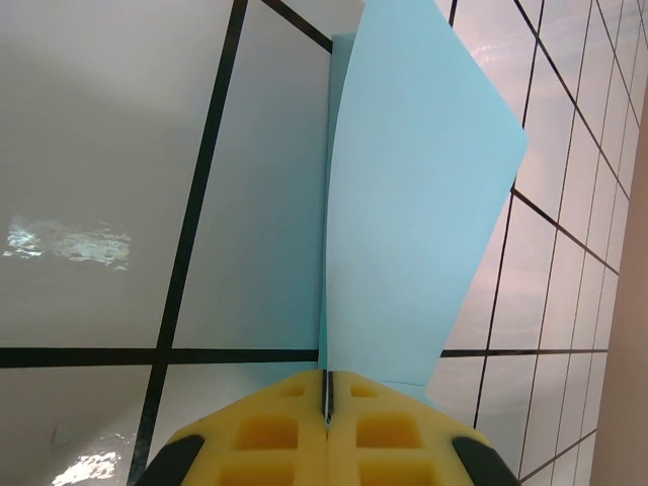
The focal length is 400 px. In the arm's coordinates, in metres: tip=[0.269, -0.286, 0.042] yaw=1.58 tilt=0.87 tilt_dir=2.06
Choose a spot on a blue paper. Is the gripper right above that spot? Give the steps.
Blue paper: pixel (430, 144)
Where the gripper would land: (245, 355)
Offset right in the image ≈ 0.089 m
Offset up in the image ≈ 0.068 m
Image right, in the arm's axes = (cos(yaw), sin(yaw)) = (cos(1.58), sin(1.58)) = (-0.009, 1.000)
Image up, in the arm's axes = (-sin(yaw), cos(yaw)) = (-1.000, -0.009)
Move = offset right * image right + offset up * image up = 0.089 * (-0.009, 1.000) + 0.068 * (-1.000, -0.009) = (-0.069, 0.088) m
New position = tip + move = (0.269, -0.286) + (-0.069, 0.088) = (0.200, -0.198) m
Length of the move = sqrt((-0.069)^2 + 0.088^2) = 0.112 m
Lined up (within 0.02 m)? 0.112 >= 0.02, so no
